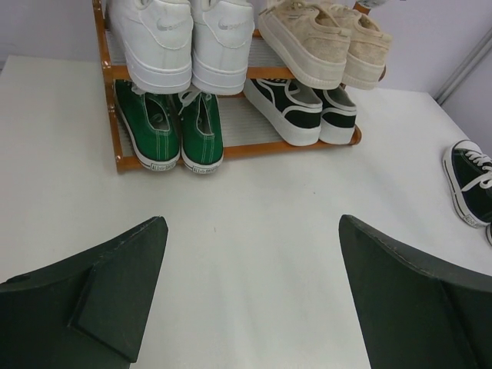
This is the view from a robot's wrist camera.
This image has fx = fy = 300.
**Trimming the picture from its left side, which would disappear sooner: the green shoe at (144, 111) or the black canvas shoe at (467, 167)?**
the green shoe

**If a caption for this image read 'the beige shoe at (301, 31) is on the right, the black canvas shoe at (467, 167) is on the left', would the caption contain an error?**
yes

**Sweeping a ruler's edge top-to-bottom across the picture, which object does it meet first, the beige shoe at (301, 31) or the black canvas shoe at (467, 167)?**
the beige shoe

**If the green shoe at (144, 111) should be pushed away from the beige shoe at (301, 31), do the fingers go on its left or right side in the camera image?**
right

